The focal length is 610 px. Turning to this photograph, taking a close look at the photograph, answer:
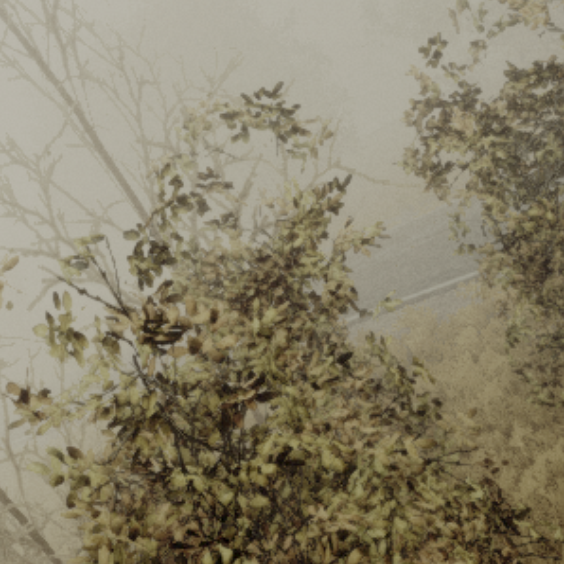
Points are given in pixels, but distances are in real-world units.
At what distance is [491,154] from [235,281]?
3.13 meters

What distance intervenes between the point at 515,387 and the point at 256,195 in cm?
2654

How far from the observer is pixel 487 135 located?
6.87 meters

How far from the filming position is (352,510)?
4.66 m

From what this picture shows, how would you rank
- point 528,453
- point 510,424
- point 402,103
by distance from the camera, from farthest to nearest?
1. point 402,103
2. point 510,424
3. point 528,453

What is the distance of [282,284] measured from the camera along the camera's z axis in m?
5.29

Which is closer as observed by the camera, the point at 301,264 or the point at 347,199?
the point at 301,264

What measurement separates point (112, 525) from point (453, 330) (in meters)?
10.5

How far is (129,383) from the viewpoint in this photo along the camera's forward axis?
3.81 m

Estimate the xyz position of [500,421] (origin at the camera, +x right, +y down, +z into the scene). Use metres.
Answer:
(2.97, 1.94, 9.25)

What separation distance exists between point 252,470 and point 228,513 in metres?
0.33

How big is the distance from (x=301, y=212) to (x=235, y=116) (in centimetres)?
112

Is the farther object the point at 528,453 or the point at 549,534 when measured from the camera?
the point at 528,453

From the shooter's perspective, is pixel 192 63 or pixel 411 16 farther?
pixel 411 16

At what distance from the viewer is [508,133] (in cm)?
758

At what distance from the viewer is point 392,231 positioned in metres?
22.3

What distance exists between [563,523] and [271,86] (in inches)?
1302

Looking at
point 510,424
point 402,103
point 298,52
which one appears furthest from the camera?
point 402,103

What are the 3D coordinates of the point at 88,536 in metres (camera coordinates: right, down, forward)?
(-0.95, 1.23, 2.84)

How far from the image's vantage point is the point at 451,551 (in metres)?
5.02

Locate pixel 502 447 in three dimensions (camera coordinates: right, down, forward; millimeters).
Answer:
(2935, 2268, 9092)

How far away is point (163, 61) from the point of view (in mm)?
34706
